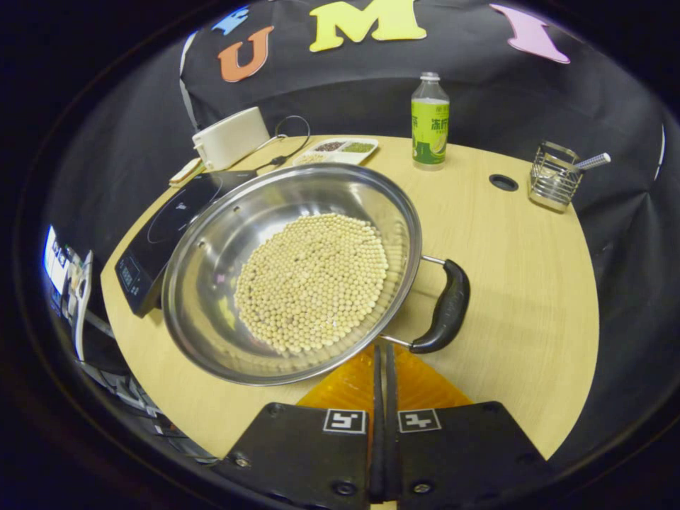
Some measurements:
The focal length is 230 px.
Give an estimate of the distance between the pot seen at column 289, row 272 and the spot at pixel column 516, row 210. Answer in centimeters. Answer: Approximately 32.9 centimeters
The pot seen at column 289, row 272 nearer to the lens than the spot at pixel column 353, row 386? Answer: No
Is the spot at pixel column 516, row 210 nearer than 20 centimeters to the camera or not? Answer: No
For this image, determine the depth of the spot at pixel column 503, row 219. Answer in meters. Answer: Approximately 0.252 meters
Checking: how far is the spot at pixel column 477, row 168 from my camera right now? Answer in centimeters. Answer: Approximately 35.1 centimeters
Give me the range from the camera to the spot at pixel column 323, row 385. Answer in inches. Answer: Approximately 3.8 inches
